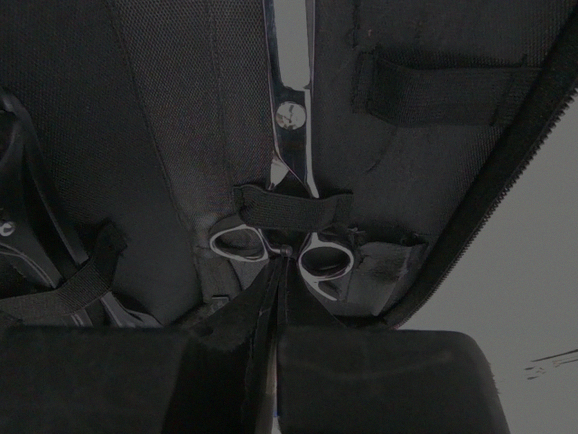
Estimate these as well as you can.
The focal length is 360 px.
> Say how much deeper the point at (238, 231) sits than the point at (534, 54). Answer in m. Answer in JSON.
{"value_m": 0.051}
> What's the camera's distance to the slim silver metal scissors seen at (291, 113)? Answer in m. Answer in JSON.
{"value_m": 0.095}
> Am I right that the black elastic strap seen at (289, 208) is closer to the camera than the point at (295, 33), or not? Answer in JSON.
{"value": false}
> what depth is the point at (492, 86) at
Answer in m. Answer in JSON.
{"value_m": 0.088}
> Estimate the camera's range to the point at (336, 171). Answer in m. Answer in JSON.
{"value_m": 0.113}
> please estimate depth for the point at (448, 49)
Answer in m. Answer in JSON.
{"value_m": 0.084}
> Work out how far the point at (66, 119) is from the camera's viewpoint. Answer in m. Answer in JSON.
{"value_m": 0.097}
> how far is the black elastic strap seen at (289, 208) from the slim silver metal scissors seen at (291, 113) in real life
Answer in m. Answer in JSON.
{"value_m": 0.033}
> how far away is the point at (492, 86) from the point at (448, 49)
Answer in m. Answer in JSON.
{"value_m": 0.016}
